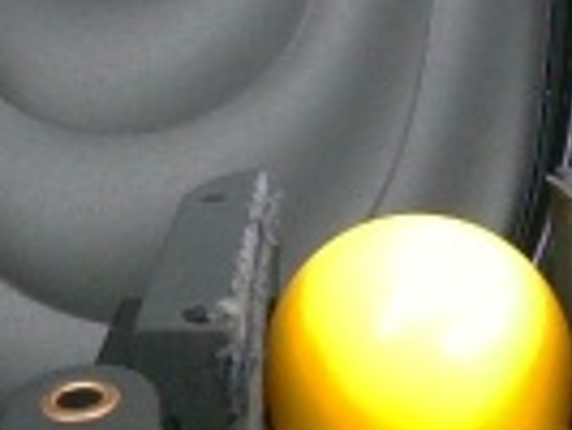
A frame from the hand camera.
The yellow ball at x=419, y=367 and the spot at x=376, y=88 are 3in apart.
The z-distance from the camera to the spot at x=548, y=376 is 3in.
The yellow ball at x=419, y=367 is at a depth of 3in.
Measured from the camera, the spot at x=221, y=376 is 3in away.
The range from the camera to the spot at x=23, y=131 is 6in.
